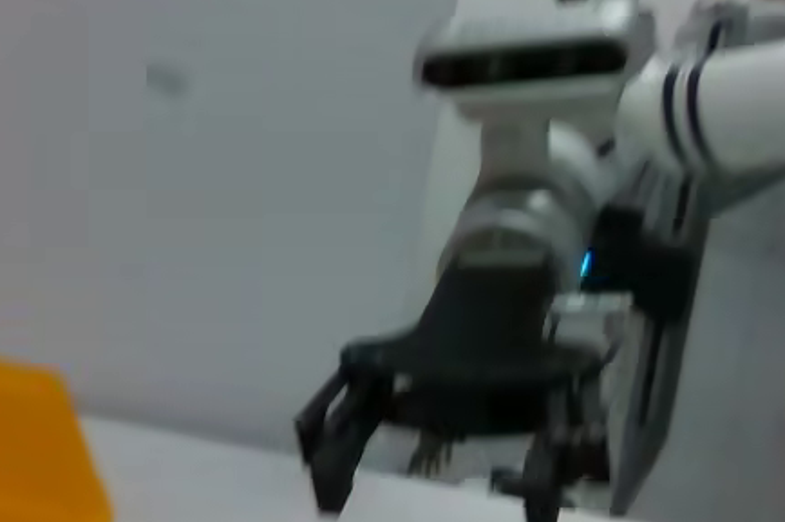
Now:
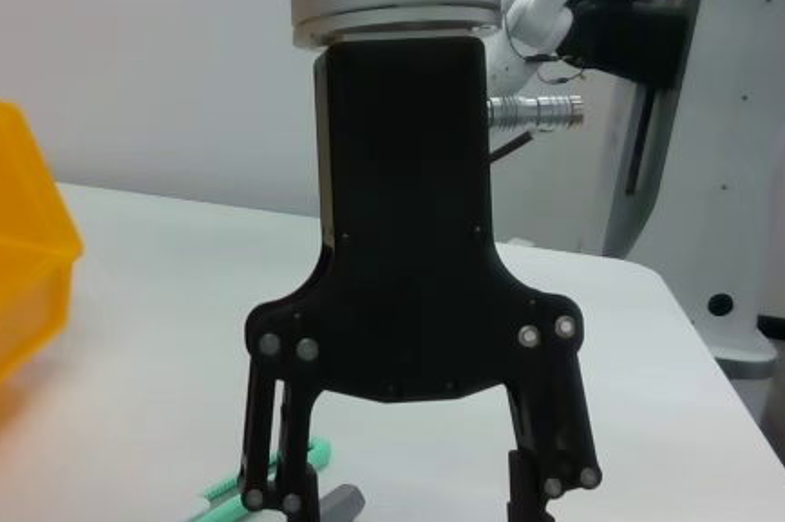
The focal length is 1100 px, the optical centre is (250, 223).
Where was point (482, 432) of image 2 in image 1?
out of view
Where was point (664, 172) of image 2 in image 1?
[676, 406]
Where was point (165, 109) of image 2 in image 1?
[189, 349]
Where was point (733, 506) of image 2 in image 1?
out of view
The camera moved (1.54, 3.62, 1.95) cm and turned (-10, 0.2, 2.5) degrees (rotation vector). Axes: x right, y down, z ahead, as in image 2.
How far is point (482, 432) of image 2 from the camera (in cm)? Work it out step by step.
Match in image 1: out of view, so can't triangulate
Estimated depth: about 48.7 cm
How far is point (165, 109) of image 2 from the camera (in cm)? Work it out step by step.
Match in image 1: (189, 349)
Lens distortion: small
Corrected for the turn = (189, 349) rotated by (10, -0.2, -2.5) degrees = (187, 159)
Disparity in y = 159 - 109 = 50 px
Pixels from centre = 159 - 223 = -64 px
Depth = (focal length * move down - pixels from centre * move ahead) / disparity = (1100 * 3.62 - (-64) * 1.95) / 50 = (3982 - (-124.8)) / 50 = 4106.8 / 50 = 82.1 cm
